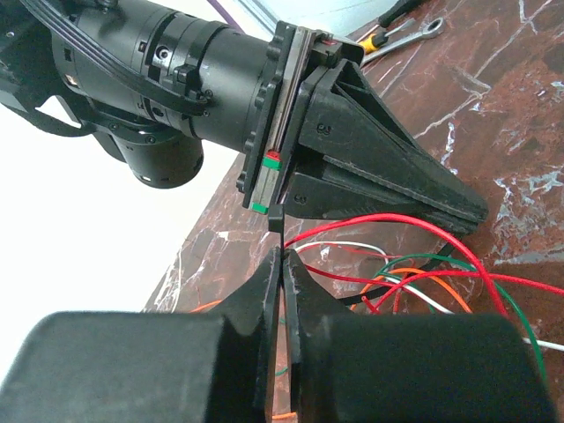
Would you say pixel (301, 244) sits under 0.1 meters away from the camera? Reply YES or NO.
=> NO
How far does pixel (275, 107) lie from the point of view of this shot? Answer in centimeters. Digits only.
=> 13.3
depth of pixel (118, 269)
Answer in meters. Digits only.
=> 0.587
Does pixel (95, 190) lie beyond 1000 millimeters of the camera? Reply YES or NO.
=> NO
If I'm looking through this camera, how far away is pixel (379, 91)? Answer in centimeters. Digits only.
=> 36.3
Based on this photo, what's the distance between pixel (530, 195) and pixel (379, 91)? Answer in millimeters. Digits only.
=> 224
